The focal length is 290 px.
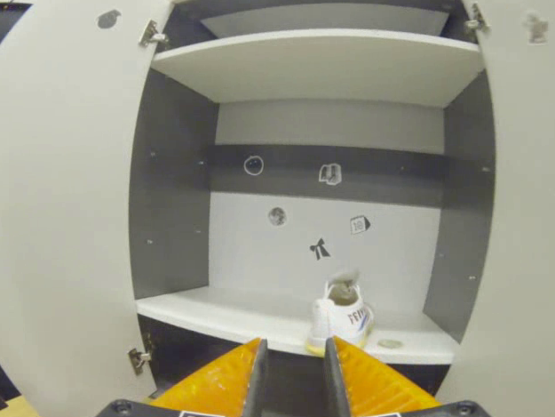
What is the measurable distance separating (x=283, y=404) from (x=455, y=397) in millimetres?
314

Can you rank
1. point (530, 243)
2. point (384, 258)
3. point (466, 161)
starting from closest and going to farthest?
point (530, 243), point (466, 161), point (384, 258)

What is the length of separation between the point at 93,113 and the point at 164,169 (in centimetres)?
19.1

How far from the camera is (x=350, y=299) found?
31.7 centimetres

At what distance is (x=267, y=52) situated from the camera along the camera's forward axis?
383mm

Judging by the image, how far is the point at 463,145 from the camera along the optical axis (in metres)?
0.374

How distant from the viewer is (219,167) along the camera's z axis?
2.085 feet

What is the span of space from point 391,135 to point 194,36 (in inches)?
18.57

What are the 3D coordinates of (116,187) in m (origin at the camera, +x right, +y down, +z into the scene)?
(-0.230, -0.039, 0.358)

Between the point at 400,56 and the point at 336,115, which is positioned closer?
the point at 400,56

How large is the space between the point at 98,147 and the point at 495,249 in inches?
19.24

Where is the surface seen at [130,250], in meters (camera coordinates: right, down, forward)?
(-0.228, 0.068, 0.393)

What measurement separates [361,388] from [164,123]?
1.665ft

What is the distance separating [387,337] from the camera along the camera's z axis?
1.142 feet

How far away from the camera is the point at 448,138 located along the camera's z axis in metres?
0.456

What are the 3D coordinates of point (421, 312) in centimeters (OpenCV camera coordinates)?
(29.6, 23.9, 49.3)

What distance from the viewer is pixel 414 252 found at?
1.679ft

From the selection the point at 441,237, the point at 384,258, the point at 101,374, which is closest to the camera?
the point at 101,374

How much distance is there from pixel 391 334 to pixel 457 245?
0.189m

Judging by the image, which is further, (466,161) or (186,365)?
(186,365)

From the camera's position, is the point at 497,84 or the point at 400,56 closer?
the point at 497,84

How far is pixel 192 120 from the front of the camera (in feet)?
1.775

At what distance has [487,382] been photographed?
156 millimetres
